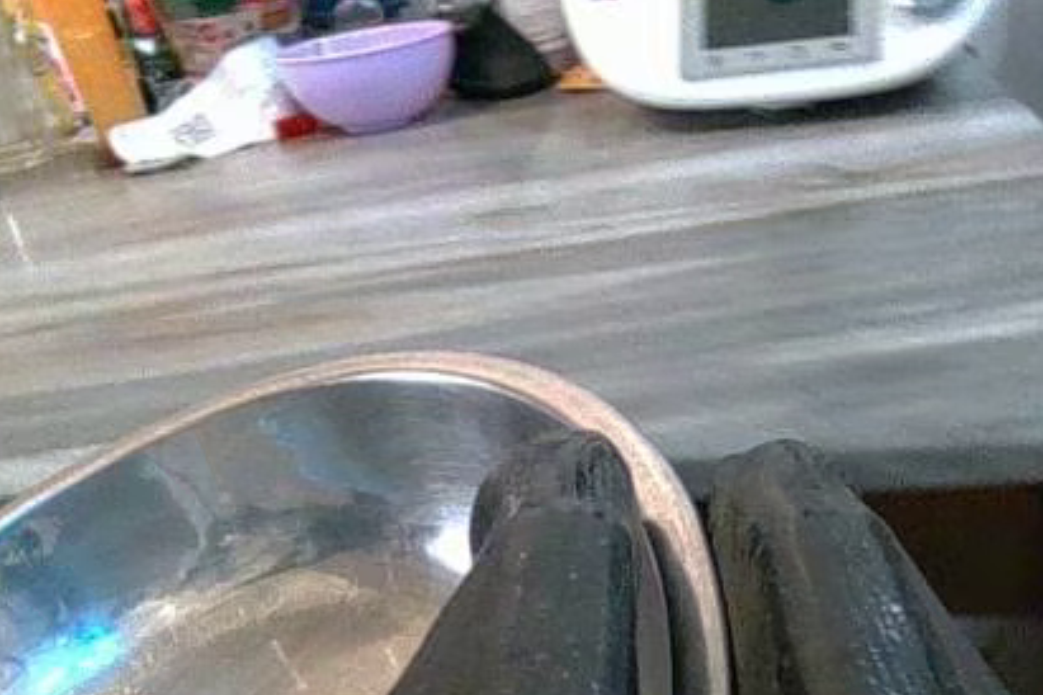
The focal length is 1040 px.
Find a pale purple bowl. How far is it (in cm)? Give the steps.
Pixel: (366, 82)
Opposite edges: (294, 96), (453, 63)
Apparent size = sqrt((453 - 294)**2 + (96 - 63)**2) = 162 px
Real size ~ 12.1 cm
Depth = focal length * real size / apparent size = 1040 * 12.1 / 162 = 77.7 cm
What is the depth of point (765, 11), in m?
0.613
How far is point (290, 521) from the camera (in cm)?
18.0
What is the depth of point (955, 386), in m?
0.317
